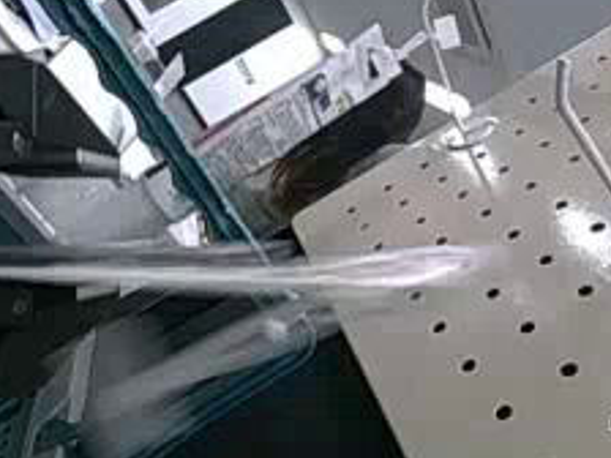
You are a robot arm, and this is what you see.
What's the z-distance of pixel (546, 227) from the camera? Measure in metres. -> Roughly 0.280 m
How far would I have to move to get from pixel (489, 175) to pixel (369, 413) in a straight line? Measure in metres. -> Roughly 0.160 m
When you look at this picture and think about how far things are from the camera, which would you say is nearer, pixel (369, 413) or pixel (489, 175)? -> Pixel (369, 413)
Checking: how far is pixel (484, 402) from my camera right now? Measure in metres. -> Roughly 0.221 m
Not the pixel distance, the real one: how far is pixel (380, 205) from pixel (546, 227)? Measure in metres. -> Roughly 0.122 m
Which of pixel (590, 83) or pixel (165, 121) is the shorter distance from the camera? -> Pixel (165, 121)
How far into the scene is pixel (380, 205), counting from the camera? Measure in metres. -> Roughly 0.380 m
